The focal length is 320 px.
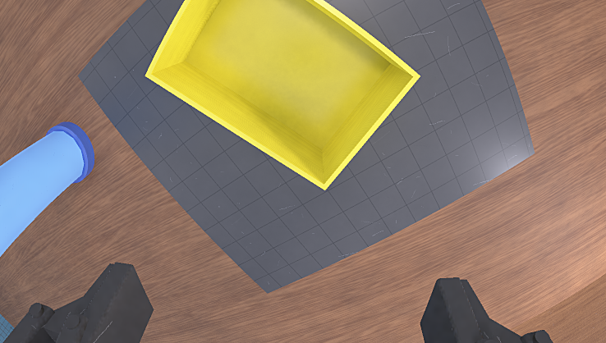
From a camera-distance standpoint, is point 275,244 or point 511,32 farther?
point 275,244

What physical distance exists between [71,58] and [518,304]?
0.881 metres

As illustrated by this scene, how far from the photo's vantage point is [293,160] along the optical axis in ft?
1.007

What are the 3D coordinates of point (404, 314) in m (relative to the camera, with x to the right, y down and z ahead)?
(0.180, 0.257, 0.524)

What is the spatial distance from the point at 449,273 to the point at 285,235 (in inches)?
10.96

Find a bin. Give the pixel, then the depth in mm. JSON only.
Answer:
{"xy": [281, 72], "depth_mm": 345}

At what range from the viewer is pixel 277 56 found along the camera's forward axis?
33.7 cm

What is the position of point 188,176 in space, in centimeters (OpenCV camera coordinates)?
(-15.1, 0.7, 40.9)

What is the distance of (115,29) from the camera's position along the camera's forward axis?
32.4 centimetres

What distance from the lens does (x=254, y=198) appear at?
1.381 ft

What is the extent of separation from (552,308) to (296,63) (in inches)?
106.29

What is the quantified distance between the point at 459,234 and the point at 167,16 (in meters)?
0.489

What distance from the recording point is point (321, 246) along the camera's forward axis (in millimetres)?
453

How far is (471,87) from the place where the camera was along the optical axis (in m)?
0.344

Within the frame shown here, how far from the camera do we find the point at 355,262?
467 millimetres

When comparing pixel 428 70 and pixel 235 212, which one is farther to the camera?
pixel 235 212

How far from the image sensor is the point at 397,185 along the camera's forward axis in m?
0.406
